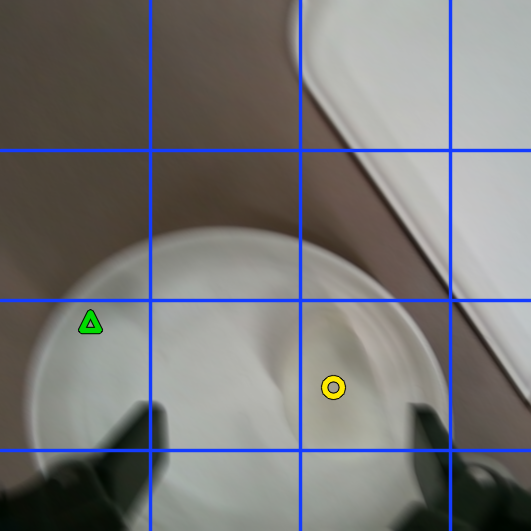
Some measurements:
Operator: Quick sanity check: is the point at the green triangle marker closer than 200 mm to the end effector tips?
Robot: yes
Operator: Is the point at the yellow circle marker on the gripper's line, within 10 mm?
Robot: no
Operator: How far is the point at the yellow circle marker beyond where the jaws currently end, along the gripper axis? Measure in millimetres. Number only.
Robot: 17
